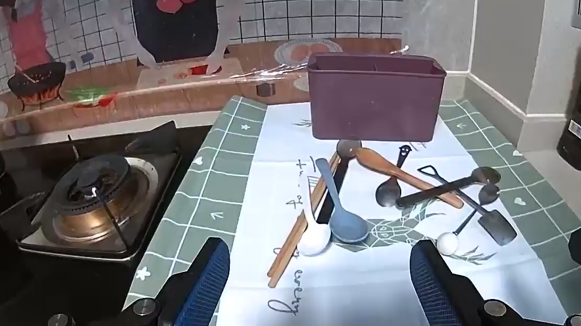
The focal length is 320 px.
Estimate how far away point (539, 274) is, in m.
0.236
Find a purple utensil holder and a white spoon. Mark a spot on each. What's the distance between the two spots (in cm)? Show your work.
Purple utensil holder: at (382, 98), depth ≈ 41.7 cm
White spoon: at (316, 238), depth ≈ 29.6 cm
Gap in the image plane ≈ 18.0 cm
Depth gap = 41.7 - 29.6 = 12.1 cm
Straight-line distance = sqrt(gap in the image plane^2 + depth gap^2) = sqrt(18.0^2 + 12.1^2) = 21.7 cm
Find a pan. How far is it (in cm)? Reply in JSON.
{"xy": [52, 74], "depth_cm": 49.2}
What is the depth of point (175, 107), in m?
0.554
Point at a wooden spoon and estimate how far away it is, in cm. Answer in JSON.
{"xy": [368, 156], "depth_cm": 39.3}
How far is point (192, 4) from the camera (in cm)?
47.1
